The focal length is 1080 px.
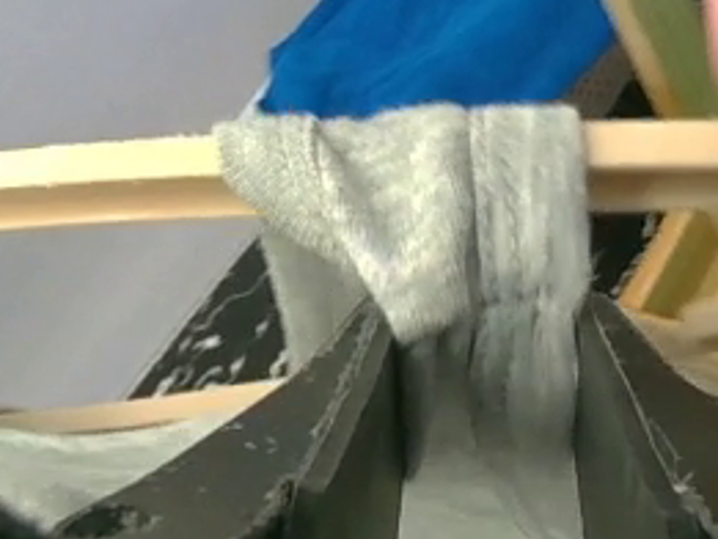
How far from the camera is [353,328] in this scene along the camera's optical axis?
0.128 metres

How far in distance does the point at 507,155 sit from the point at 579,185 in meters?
0.010

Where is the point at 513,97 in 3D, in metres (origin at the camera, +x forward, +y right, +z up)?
(0.662, 0.097, 0.107)

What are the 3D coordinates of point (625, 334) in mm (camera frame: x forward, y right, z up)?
(123, 31, -7)

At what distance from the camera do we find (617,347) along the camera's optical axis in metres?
0.116

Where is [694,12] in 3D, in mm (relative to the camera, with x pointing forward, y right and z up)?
(551, 179, 137)

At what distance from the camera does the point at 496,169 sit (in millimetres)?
137

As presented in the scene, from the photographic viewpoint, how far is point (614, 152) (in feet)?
0.456

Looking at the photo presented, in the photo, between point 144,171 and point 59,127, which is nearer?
point 144,171

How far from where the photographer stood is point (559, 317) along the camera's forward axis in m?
0.135

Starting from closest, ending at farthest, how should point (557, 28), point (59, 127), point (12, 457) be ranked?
point (12, 457) < point (557, 28) < point (59, 127)

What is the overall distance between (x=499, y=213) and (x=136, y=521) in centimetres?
7.1

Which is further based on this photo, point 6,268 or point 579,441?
point 6,268

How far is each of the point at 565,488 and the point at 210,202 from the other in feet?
0.218

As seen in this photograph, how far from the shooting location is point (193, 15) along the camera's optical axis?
893mm

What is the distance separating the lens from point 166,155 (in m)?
0.161

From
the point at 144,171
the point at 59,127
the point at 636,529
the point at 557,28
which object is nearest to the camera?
the point at 636,529

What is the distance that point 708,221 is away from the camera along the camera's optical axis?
64.4cm

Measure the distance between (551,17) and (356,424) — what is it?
0.616 m

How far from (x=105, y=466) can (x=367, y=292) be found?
12.2 centimetres

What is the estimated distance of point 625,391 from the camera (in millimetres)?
103

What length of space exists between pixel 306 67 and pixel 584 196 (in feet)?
2.260
